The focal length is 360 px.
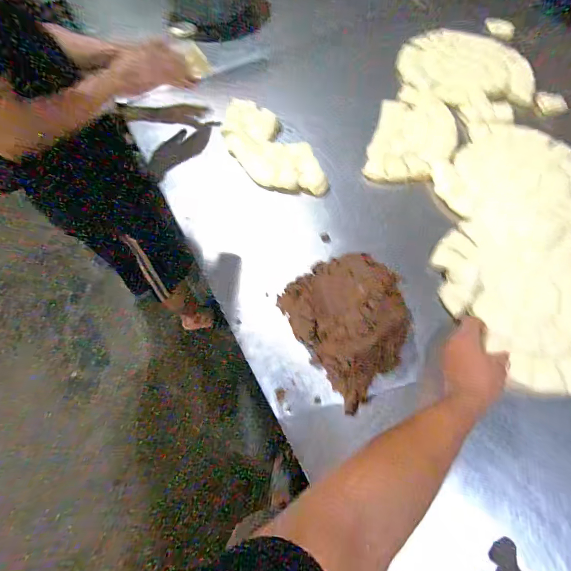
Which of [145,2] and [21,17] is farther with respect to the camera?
[145,2]

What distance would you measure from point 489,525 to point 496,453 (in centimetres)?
8.5

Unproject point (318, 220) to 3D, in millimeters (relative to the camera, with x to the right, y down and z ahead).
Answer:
(65, -130, 701)

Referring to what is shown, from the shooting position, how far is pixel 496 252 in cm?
61.0

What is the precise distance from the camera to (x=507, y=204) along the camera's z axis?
0.676m

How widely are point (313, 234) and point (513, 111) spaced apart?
23.08 inches

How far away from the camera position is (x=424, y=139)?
74.8 cm

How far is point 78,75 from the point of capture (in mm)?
683

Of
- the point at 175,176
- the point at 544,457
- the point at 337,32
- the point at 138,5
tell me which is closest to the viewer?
the point at 544,457

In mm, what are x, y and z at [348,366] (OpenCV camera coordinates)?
(94, 115, 539)

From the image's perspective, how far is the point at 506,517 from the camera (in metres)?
0.474

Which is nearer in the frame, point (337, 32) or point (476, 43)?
point (476, 43)

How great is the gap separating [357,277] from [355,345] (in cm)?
10.8

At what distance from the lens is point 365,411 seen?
545 mm

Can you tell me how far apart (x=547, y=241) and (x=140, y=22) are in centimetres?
154.3

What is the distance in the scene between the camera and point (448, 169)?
717mm

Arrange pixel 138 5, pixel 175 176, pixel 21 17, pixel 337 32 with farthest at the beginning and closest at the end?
pixel 138 5, pixel 337 32, pixel 175 176, pixel 21 17

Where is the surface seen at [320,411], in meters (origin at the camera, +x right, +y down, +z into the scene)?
(0.053, 0.182, 0.551)

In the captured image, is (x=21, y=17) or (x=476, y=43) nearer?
(x=21, y=17)

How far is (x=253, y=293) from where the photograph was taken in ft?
2.094

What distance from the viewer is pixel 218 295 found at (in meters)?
0.631

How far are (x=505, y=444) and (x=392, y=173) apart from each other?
1.640 feet

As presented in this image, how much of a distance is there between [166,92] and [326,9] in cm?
58.6
